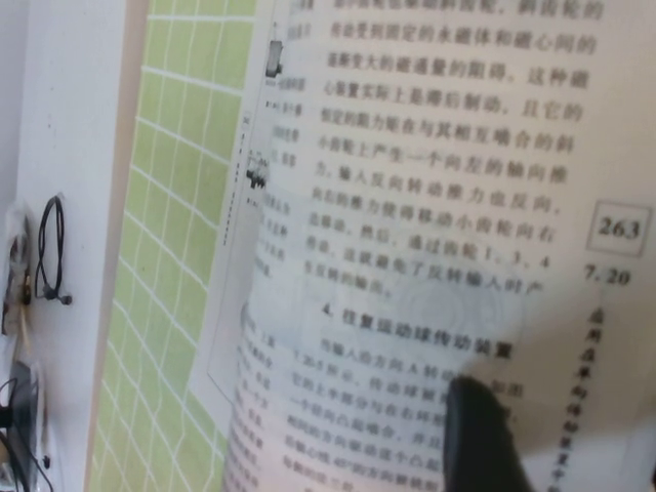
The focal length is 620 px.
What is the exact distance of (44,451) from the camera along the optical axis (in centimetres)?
79.0

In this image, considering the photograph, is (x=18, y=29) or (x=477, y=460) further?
(x=18, y=29)

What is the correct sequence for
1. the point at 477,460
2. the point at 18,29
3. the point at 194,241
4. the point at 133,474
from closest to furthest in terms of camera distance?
the point at 477,460 → the point at 194,241 → the point at 133,474 → the point at 18,29

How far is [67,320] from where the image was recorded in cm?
70.5

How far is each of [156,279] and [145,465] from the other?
0.472ft

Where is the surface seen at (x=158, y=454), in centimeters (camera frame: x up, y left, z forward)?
(-13.3, 11.5, 42.7)

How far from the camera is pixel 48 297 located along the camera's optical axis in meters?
0.782

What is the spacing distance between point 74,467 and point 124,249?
0.309 m

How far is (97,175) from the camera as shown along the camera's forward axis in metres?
0.604

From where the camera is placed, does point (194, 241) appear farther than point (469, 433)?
Yes

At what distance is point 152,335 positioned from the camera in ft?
1.404

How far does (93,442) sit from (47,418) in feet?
0.842

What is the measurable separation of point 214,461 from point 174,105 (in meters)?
0.218

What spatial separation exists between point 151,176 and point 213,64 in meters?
0.116

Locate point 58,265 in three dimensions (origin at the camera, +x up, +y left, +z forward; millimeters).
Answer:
(-7, 314, 736)

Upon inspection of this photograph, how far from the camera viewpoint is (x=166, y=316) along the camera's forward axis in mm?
400

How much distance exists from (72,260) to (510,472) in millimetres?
681

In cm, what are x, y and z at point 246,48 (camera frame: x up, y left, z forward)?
(10.3, 3.9, 30.4)

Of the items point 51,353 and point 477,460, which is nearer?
point 477,460

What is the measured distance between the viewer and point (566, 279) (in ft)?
0.394

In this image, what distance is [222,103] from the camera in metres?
0.328

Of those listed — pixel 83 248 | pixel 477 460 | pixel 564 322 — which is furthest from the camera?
pixel 83 248

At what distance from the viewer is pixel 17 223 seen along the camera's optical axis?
36.55 inches
